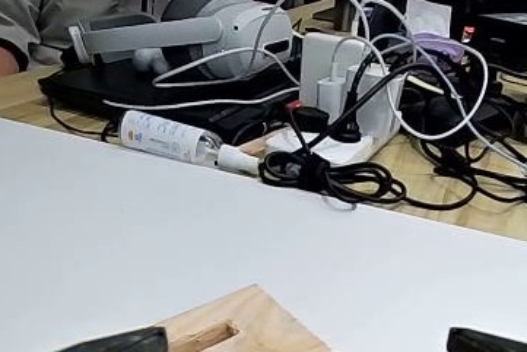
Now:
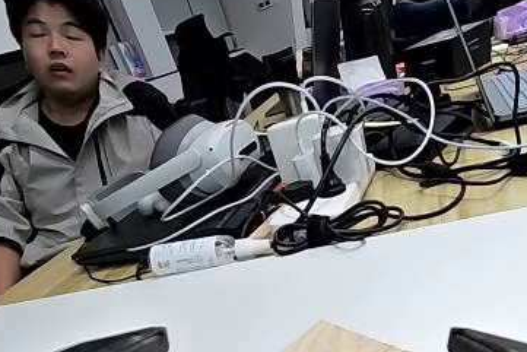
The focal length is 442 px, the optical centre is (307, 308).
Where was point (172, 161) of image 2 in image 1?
[189, 22]
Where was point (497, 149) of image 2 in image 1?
[522, 166]
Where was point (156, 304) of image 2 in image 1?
[109, 179]
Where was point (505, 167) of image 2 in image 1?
[522, 189]
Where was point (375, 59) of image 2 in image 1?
[448, 10]
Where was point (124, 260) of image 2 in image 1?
[95, 111]
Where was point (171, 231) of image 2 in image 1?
[158, 101]
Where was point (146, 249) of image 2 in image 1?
[123, 109]
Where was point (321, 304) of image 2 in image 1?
[283, 256]
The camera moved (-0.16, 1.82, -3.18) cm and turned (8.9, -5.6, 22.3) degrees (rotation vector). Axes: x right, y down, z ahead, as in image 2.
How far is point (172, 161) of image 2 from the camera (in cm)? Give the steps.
Match in image 1: (189, 22)
Lens distortion: small
Without the rotation = (189, 22) rotated by (-8.9, 5.6, -22.3) degrees = (163, 166)
Disparity in x = 163 - 172 = -9 px, too small to triangulate
Depth ≈ 61.4 cm
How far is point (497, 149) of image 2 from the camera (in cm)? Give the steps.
Match in image 1: (522, 166)
Lens distortion: small
Without the rotation = (522, 166) rotated by (-8.9, 5.6, -22.3) degrees = (506, 155)
Disparity in x = 506 - 497 = 9 px, too small to triangulate
Depth ≈ 57.3 cm
